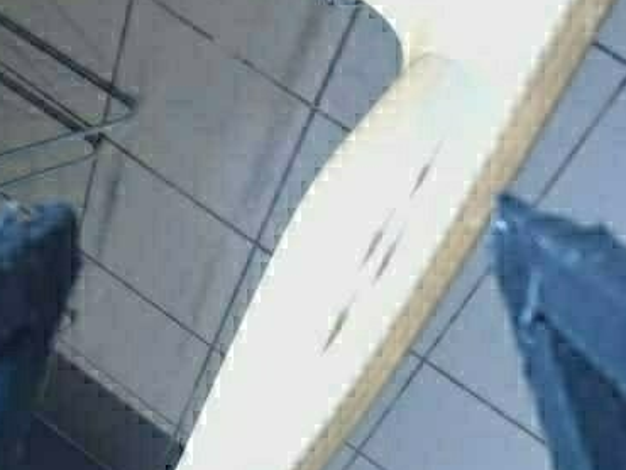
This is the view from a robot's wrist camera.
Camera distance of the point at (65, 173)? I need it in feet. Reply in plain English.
It's 5.3 feet away.
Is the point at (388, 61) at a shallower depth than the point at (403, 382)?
yes
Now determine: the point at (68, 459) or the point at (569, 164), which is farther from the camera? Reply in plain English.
I'd go with the point at (68, 459).
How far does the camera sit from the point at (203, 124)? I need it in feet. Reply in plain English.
Estimated at 4.6 feet.
